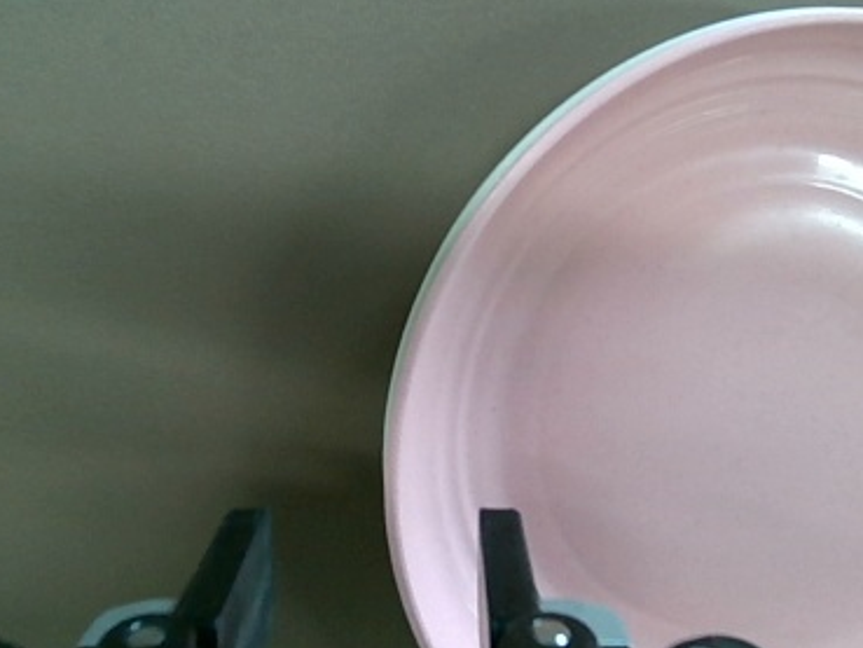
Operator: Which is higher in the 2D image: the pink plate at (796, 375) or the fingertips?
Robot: The pink plate at (796, 375).
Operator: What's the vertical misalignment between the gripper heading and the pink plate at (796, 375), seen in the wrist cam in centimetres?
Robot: Up 1.6 cm.
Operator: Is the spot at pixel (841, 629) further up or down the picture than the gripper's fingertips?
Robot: Down.
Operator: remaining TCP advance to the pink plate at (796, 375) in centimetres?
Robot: About 7.0 cm.
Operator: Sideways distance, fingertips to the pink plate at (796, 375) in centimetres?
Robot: Right 10.5 cm.
